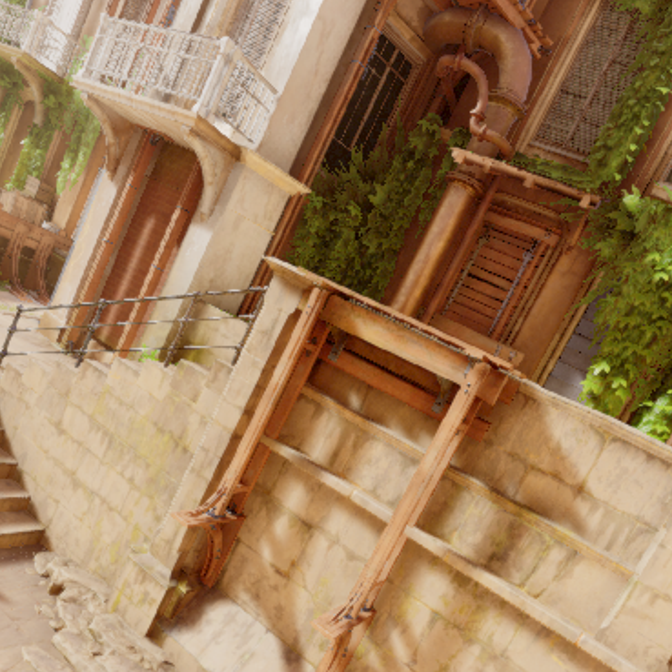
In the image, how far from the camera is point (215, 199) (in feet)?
32.5

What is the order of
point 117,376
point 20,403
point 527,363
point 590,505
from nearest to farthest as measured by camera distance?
point 590,505
point 117,376
point 20,403
point 527,363

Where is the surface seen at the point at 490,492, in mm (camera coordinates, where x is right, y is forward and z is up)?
(1405, 5156, -1443)

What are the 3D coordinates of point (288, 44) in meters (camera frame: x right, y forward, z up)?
(-0.77, 10.17, 4.55)

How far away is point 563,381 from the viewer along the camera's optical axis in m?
10.2

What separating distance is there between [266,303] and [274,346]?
0.49 m

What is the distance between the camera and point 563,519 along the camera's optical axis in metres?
4.93

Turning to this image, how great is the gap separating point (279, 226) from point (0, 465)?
227 inches

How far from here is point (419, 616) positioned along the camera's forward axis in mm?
5203

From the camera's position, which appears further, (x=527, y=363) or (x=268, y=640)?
(x=527, y=363)

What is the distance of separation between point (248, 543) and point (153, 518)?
1.29m

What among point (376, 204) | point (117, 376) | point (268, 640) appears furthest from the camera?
point (376, 204)

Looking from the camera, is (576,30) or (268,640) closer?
(268,640)

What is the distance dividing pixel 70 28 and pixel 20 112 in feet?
10.0

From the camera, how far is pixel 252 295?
10.4 meters

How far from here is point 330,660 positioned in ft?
17.6

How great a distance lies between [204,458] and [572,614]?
12.7ft

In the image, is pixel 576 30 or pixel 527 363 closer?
pixel 527 363

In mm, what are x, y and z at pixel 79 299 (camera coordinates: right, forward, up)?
(-4819, 11070, 606)

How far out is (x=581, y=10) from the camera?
36.1 feet

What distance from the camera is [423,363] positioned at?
17.4 feet

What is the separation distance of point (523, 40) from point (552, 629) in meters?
9.24

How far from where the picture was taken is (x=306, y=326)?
19.0ft
